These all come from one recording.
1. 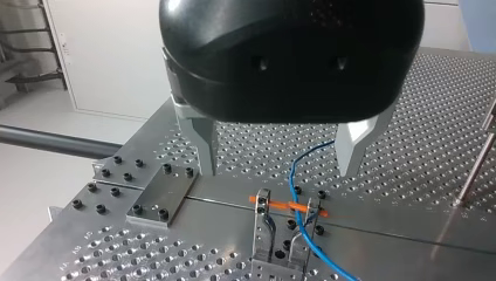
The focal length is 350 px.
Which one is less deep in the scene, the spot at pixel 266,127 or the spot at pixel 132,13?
the spot at pixel 266,127
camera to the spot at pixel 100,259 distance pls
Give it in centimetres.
34.8 cm
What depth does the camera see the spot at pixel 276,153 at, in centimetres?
51.2 cm
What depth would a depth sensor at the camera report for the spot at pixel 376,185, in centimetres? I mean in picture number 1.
46.0 cm
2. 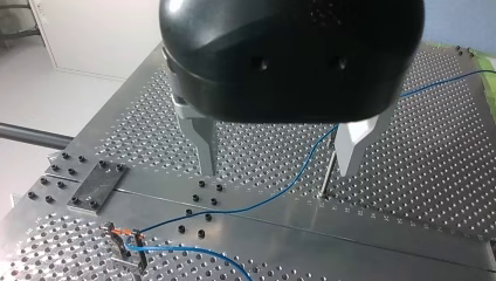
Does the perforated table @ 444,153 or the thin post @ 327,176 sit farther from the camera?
the perforated table
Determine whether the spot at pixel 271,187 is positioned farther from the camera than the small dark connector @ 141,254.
yes
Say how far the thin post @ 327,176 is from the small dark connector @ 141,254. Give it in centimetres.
31.0 cm
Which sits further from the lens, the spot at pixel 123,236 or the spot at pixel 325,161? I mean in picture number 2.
the spot at pixel 325,161
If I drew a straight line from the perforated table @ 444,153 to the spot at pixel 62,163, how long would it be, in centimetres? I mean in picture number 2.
68.5 cm
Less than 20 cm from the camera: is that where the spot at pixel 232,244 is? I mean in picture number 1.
no
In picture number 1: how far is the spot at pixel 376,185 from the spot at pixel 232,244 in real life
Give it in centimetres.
21.0 cm
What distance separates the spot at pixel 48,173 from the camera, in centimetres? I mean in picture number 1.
152.1 cm
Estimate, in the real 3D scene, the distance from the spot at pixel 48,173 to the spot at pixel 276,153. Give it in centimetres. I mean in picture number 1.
135.7 cm
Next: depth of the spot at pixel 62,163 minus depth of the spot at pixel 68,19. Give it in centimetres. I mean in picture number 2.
-117.0 cm
